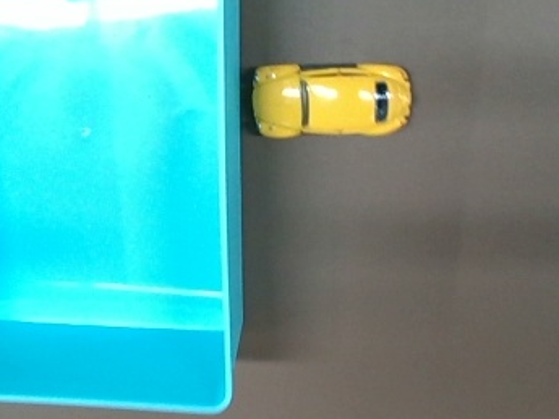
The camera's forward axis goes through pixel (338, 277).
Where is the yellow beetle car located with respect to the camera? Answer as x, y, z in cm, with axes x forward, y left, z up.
(40.9, 0.6, 11.4)

